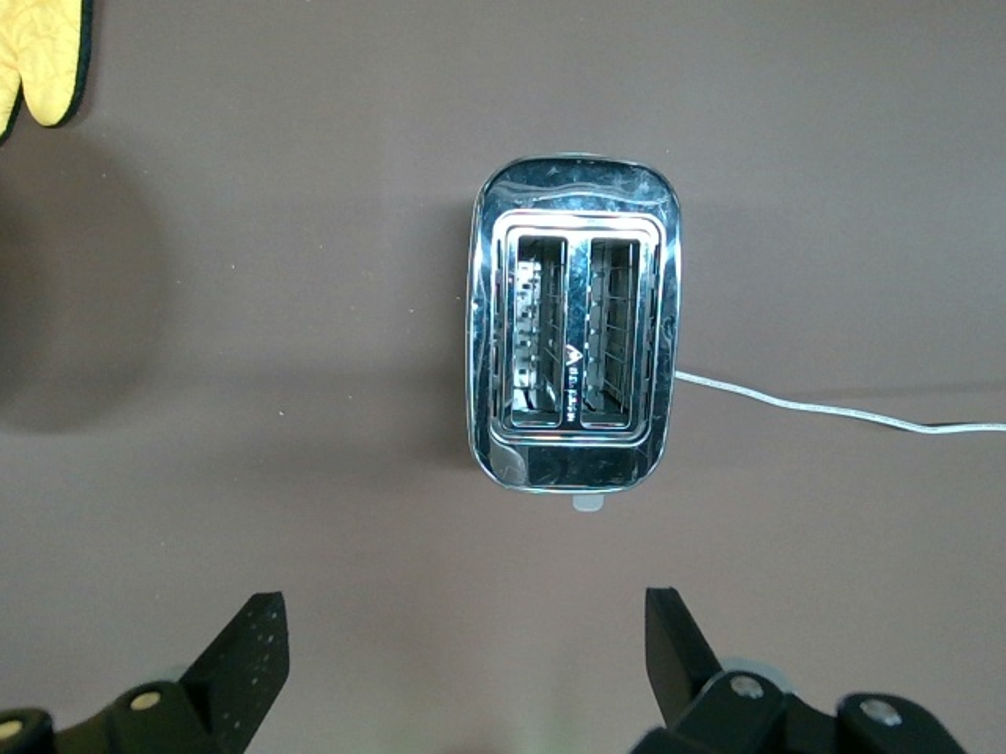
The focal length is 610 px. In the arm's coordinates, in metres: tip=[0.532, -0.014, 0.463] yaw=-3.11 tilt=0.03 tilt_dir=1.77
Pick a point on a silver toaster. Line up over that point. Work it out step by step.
Silver toaster: pixel (574, 266)
Going straight down, the gripper lands at: (486, 404)
Error right in the picture: about 0.065 m
Error up in the picture: about 0.100 m
Picture right, in the arm's axes = (cos(yaw), sin(yaw)) = (cos(-3.11), sin(-3.11)) = (-1.000, -0.032)
Picture up, in the arm's axes = (-sin(yaw), cos(yaw)) = (0.032, -1.000)
Move = error right * picture right + error up * picture up = 0.065 * (-1.000, -0.032) + 0.100 * (0.032, -1.000) = (-0.062, -0.102) m
Target = tip + move = (0.532, -0.014) + (-0.062, -0.102) = (0.470, -0.116) m
Distance to move = sqrt((-0.062)^2 + (-0.102)^2) = 0.119 m
Lined up to begin with (within 0.02 m)? 0.119 >= 0.02, so no
